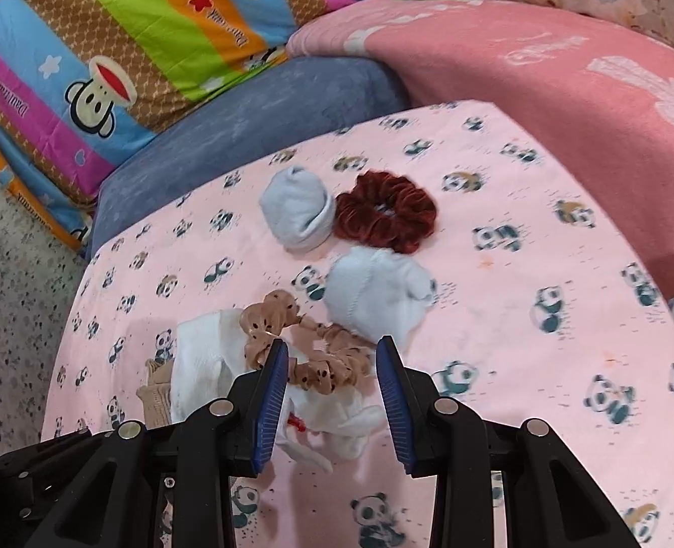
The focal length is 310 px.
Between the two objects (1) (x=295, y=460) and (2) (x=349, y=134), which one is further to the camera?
(2) (x=349, y=134)

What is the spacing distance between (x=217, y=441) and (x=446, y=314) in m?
0.154

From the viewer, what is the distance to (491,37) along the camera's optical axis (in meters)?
0.342

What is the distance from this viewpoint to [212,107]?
69.5 centimetres

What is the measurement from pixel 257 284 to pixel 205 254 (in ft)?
0.285

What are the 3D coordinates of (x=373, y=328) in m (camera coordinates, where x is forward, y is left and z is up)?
(0.165, -0.019, -0.029)

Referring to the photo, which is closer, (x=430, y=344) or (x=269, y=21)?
(x=430, y=344)

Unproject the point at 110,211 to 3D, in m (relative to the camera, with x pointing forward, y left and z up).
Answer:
(0.497, 0.453, 0.125)

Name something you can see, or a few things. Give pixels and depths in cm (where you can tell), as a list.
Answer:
- tan dotted scrunchie [314,356]: 15.1 cm
- white sock [204,362]
- pink blanket [556,86]: 24.5 cm
- striped cartoon quilt [103,25]
- blue cushion [254,121]: 51.4 cm
- dark red scrunchie [385,209]: 23.4 cm

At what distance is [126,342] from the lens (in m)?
0.263

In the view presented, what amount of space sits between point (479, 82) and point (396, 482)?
0.466m

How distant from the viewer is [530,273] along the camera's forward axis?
178 millimetres

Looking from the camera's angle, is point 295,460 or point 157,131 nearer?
point 295,460

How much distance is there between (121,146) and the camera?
0.637 m

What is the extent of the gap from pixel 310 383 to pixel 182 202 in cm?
34.8

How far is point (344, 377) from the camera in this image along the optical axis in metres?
0.145

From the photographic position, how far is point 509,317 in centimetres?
16.8

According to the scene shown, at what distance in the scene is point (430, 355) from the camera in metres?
0.172
